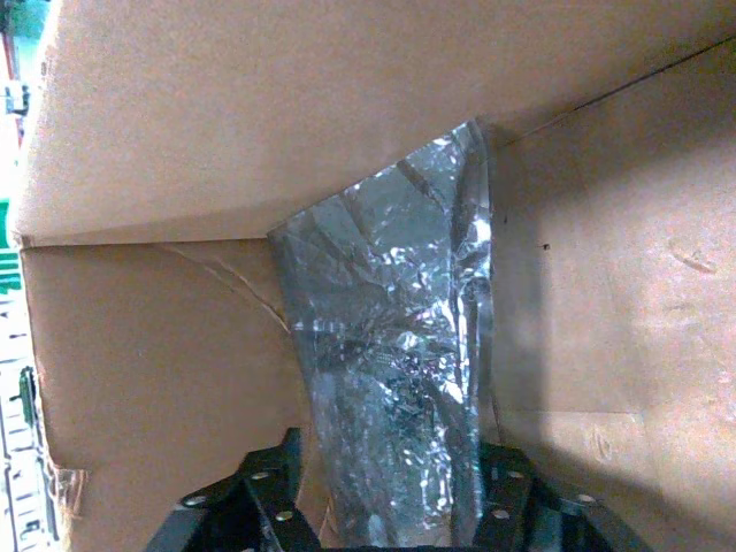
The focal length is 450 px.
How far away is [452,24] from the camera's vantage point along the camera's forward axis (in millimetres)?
105

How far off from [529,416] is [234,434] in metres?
0.153

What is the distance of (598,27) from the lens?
116 millimetres

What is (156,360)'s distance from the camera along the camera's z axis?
22.6 centimetres

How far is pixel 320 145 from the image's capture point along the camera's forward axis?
159mm

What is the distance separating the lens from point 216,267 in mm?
255

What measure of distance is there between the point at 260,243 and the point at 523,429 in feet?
0.580

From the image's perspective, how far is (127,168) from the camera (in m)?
0.148

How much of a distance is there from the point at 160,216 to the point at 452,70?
0.466ft

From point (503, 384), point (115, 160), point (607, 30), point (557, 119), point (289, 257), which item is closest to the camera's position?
point (607, 30)

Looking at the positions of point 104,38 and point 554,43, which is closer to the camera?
point 104,38

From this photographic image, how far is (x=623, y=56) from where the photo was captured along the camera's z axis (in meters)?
0.134

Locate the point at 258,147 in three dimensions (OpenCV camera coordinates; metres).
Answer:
(-0.036, -0.042, 0.151)

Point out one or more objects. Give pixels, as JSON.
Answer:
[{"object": "long silvery-grey wrinkled anti-static bag", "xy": [396, 378]}]

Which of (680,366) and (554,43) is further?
(680,366)

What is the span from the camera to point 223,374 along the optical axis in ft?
0.810

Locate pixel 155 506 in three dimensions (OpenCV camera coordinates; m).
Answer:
(-0.100, 0.111, 0.213)

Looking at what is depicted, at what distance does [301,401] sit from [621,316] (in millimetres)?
182
